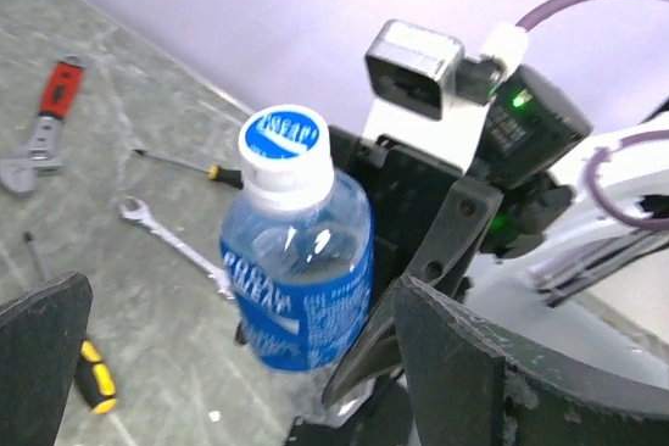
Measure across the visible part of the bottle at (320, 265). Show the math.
Physical size ≈ 5.5 cm
Edge pixels: (224, 265), (372, 265)
Size in the image = 372 − 224 = 148 px
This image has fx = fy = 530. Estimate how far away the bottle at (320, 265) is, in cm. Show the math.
Distance from the camera = focal length × physical size / size in the image = 530 × 5.5 / 148 = 19.7 cm
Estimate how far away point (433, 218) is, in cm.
26.8
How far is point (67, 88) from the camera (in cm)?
65.8
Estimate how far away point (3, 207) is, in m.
0.54
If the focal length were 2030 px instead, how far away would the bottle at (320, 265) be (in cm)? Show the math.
Distance from the camera = focal length × physical size / size in the image = 2030 × 5.5 / 148 = 75.4 cm
